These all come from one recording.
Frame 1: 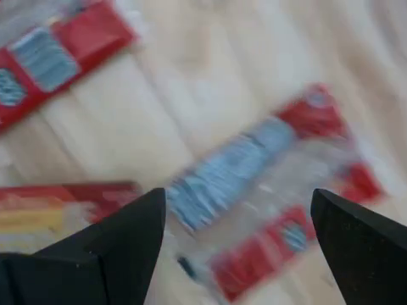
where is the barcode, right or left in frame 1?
left
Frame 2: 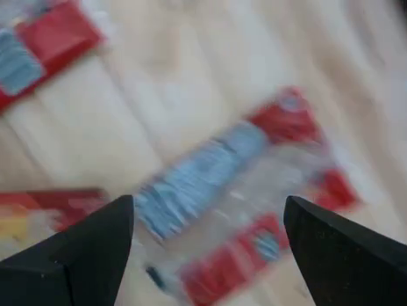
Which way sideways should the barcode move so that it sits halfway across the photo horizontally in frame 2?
right
